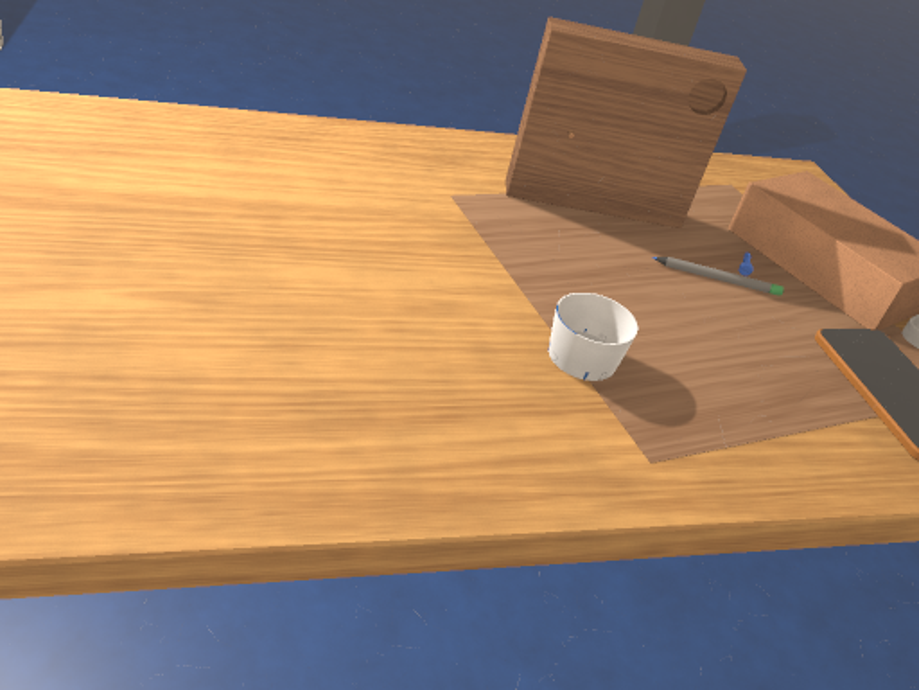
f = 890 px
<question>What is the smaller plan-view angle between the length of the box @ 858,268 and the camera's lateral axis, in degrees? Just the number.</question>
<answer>55</answer>
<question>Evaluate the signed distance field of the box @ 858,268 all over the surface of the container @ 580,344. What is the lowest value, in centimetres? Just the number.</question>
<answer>24.0</answer>
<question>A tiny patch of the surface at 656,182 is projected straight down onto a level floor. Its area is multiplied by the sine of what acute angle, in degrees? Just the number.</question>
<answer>0</answer>
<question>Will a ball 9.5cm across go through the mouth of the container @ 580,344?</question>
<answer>No.</answer>
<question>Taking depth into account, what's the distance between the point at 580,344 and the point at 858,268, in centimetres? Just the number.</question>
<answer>29.5</answer>
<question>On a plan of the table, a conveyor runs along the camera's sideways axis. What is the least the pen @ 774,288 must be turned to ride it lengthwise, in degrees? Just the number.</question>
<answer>9</answer>
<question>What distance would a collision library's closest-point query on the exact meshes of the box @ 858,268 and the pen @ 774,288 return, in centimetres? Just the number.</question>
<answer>3.7</answer>
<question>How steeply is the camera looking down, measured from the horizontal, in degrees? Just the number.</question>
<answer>37</answer>
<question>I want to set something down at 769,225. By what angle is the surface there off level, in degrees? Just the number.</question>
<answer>90</answer>
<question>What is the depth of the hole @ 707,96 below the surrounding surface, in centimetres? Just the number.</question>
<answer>0.8</answer>
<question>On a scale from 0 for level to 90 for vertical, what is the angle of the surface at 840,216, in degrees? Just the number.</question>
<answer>0</answer>
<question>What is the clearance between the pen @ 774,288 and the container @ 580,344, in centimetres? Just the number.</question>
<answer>13.9</answer>
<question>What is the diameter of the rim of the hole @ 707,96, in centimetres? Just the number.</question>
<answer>3.1</answer>
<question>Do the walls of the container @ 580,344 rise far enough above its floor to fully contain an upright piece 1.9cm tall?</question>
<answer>Yes.</answer>
